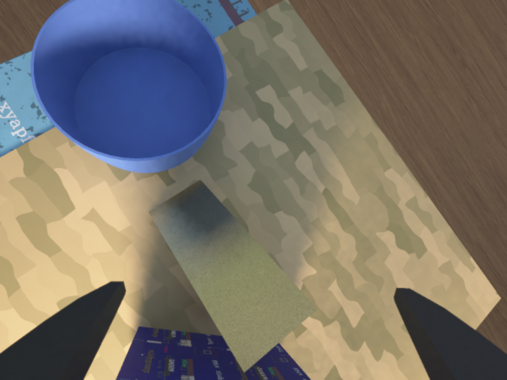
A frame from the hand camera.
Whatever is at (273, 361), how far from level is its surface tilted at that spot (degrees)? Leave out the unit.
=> 90
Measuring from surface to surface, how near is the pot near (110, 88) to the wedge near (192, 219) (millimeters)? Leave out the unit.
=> 20
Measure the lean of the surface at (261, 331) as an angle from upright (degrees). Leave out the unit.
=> 47
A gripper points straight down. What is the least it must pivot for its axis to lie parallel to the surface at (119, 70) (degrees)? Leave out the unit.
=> 90
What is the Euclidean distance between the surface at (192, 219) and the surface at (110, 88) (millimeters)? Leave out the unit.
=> 133
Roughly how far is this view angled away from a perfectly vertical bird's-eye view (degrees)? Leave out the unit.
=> 16
